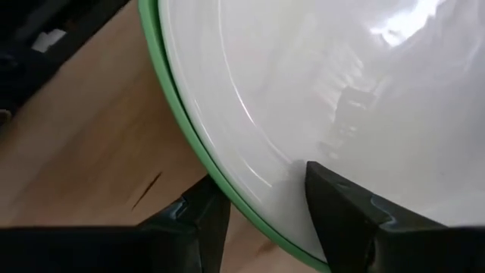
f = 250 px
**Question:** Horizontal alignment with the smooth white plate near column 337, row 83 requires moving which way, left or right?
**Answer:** Right.

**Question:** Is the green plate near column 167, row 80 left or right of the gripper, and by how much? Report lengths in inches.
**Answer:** Left 1.4in.

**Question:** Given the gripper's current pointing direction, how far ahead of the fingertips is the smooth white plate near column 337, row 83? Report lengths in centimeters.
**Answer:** Roughly 2.1cm.

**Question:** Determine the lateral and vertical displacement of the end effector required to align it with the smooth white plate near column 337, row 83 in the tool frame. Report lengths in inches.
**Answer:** Right 1.4in, up 1.5in.

